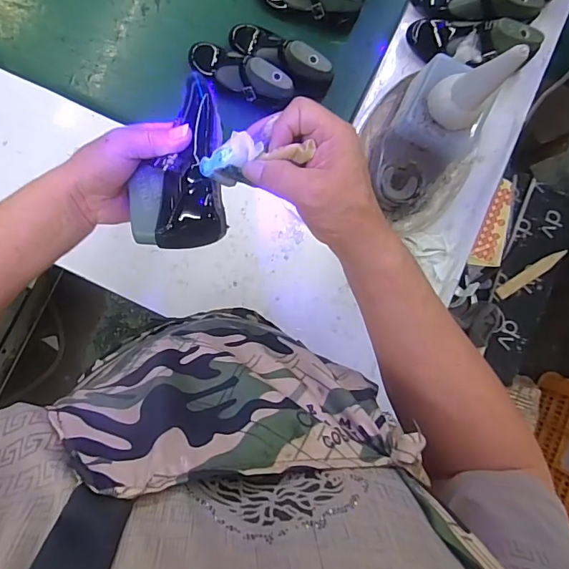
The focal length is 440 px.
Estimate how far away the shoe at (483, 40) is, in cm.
69.6
